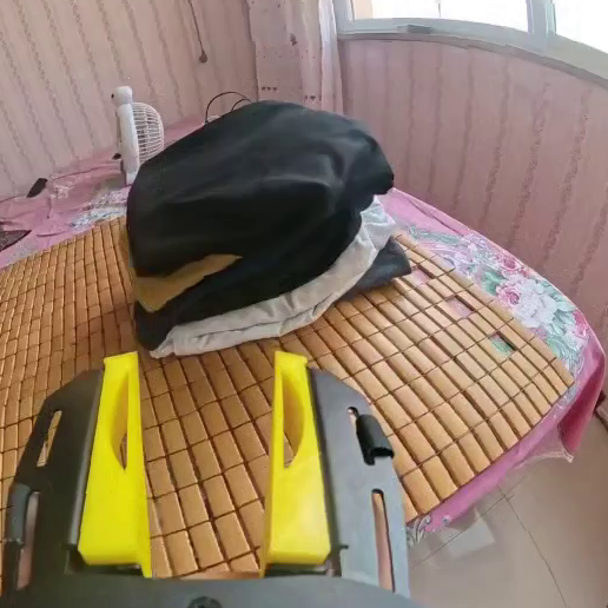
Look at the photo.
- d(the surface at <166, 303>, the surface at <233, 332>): 9 cm
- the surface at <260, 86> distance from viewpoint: 174 cm
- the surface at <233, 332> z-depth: 39 cm
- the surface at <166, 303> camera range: 33 cm
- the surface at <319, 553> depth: 6 cm
